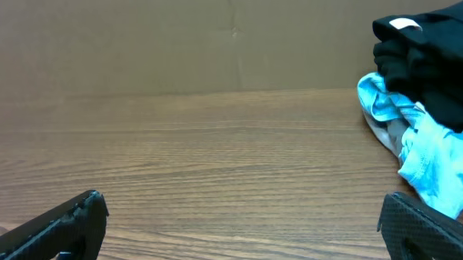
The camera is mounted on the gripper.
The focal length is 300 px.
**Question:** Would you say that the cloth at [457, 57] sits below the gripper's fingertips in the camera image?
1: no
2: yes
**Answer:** 1

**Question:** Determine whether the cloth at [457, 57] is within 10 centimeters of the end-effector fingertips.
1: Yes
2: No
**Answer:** 2

